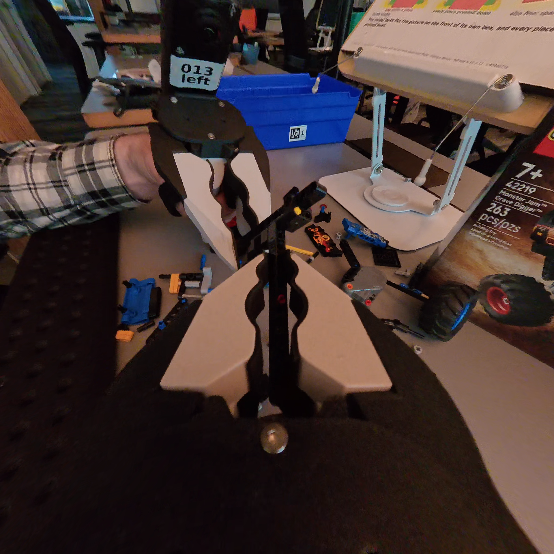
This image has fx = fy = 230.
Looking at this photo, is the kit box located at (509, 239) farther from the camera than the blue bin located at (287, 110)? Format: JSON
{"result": false}
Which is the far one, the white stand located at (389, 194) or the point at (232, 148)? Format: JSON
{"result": "white stand located at (389, 194)"}
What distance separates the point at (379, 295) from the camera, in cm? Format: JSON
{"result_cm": 26.7}
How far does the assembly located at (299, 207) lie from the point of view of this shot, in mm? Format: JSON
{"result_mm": 133}
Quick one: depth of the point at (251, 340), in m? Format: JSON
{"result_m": 0.076}
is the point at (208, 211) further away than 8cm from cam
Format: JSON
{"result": true}
